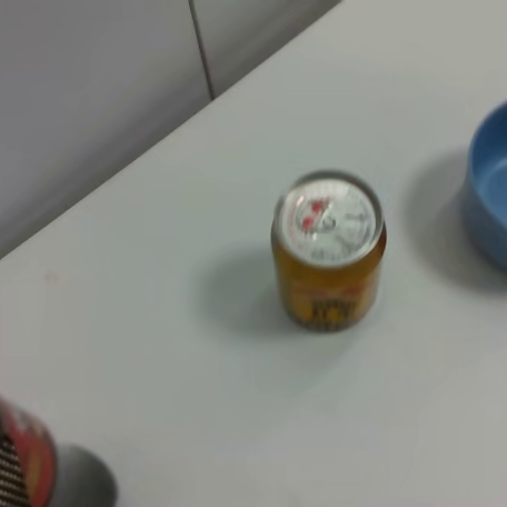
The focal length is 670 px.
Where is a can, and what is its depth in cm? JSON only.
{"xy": [327, 225], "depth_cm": 36.3}
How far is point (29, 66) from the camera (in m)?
0.419
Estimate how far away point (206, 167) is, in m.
0.492
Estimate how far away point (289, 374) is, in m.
0.418
